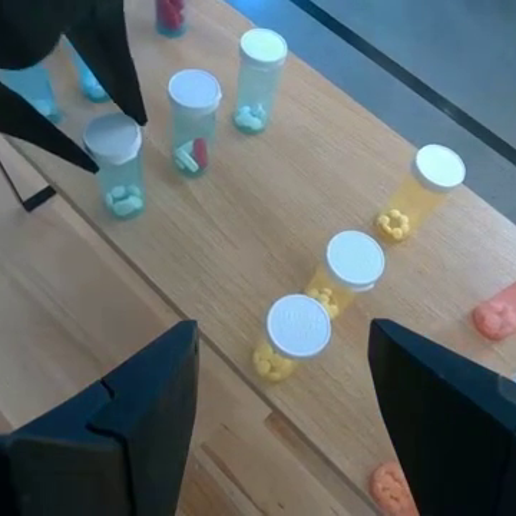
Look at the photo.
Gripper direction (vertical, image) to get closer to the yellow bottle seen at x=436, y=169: up.
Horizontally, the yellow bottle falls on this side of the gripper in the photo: right
